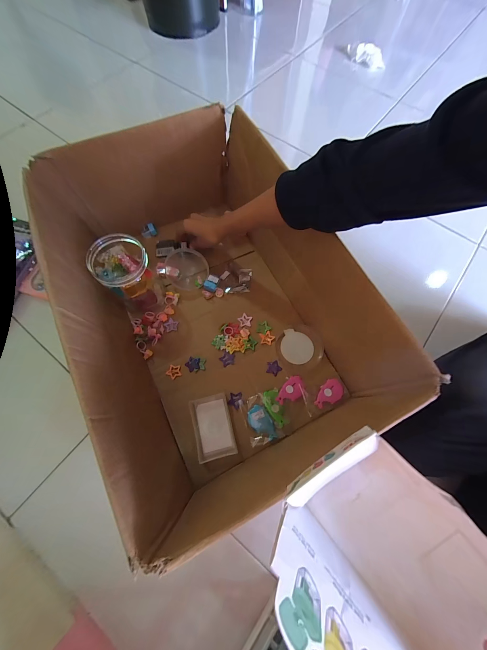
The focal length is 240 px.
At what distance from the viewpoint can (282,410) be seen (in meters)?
0.411

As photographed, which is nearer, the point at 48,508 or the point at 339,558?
the point at 339,558

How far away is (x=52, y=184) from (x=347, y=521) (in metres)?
0.598

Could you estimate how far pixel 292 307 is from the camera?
0.478m

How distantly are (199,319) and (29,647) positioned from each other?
468 millimetres

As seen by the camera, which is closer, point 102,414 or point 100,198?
point 102,414

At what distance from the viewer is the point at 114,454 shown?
243 mm

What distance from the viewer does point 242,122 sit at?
0.384 meters

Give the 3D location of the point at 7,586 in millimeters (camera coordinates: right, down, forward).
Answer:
(-307, 339, 306)

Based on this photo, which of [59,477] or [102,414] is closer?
[102,414]

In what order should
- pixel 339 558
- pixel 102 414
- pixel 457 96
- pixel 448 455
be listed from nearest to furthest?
1. pixel 457 96
2. pixel 339 558
3. pixel 102 414
4. pixel 448 455

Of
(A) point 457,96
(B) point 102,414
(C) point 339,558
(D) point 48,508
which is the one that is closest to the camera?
(A) point 457,96

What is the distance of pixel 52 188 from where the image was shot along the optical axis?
1.273 feet

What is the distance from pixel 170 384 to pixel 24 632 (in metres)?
0.327

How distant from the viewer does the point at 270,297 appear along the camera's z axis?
490 mm

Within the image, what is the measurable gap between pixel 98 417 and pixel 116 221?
42.0cm

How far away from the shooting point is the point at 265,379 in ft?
1.439

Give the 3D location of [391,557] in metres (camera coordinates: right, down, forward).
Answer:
(0.125, 0.196, 0.198)

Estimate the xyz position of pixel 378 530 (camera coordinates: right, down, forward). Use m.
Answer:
(0.116, 0.177, 0.203)

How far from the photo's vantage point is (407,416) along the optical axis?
239mm

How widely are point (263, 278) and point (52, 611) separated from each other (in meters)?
0.600

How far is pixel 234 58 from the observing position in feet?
3.064

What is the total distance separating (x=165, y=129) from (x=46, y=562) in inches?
27.62
